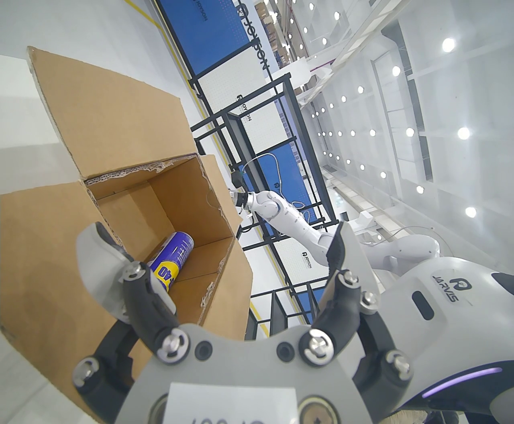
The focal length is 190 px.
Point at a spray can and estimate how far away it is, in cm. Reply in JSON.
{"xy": [173, 261], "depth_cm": 37.3}
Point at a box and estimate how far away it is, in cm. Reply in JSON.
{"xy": [119, 119], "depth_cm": 22.7}
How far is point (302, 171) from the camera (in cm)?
315.3
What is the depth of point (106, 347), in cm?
7.5
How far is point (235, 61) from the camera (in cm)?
265.7
